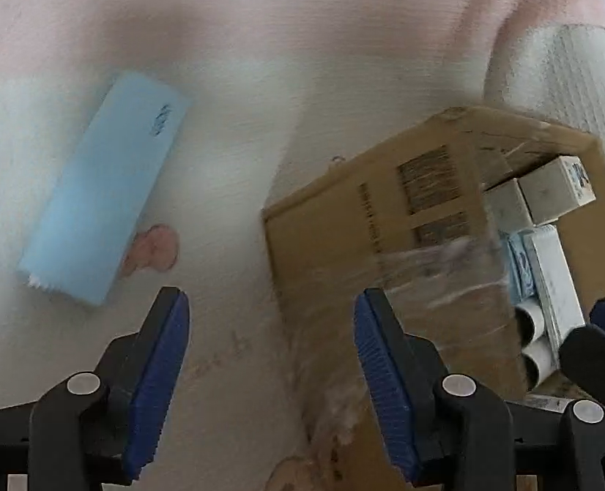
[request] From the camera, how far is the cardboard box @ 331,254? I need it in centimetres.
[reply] The depth is 29.0 centimetres.
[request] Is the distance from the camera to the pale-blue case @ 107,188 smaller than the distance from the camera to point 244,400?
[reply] yes
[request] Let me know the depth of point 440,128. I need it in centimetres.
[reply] Estimated at 21.4 centimetres.
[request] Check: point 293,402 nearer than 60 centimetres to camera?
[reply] yes
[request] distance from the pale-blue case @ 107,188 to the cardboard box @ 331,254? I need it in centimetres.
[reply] ~14.9 centimetres
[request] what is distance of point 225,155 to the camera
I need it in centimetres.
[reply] Point 225,155 sits about 34.7 centimetres away.
